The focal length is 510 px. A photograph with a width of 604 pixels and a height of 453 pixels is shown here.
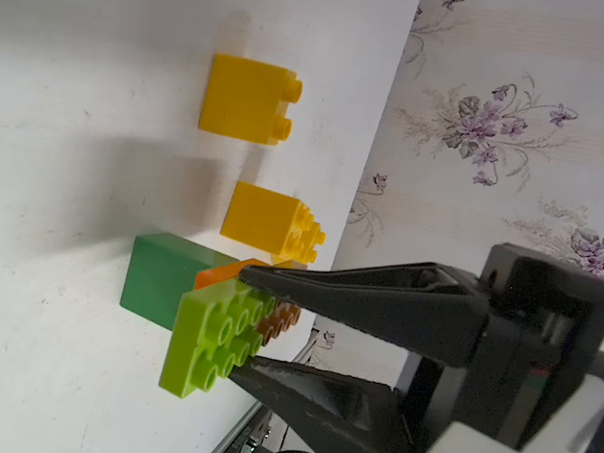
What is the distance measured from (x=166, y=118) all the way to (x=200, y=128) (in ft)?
0.10

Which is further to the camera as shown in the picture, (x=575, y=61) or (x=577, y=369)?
(x=575, y=61)

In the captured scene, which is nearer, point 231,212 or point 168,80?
point 168,80

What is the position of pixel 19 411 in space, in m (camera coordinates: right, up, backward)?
(-0.103, -0.065, -0.167)

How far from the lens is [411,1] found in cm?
65.0

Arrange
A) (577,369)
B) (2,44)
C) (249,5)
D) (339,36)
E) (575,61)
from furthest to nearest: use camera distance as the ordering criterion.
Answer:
(575,61), (339,36), (249,5), (577,369), (2,44)

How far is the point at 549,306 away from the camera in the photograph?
21.4 cm

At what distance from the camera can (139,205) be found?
0.21 metres

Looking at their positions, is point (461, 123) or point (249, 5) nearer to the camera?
point (249, 5)

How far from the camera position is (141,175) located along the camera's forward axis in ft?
0.67

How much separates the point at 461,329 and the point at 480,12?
633 millimetres

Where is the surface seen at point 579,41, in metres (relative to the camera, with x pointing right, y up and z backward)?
(0.290, 0.190, -0.745)

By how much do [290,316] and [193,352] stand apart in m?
0.09

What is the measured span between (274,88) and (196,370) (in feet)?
0.41

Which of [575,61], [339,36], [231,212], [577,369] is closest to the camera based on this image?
[577,369]

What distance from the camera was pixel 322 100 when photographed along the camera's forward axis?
436 mm

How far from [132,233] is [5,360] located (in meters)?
0.08

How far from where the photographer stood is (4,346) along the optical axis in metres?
0.15

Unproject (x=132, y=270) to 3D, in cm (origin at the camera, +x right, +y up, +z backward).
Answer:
(-7.3, -1.8, -21.7)

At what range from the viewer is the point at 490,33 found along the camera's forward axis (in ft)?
2.49

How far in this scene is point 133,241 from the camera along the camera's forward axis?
0.704 feet

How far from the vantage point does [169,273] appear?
0.21 meters

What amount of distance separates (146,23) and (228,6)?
0.218 ft
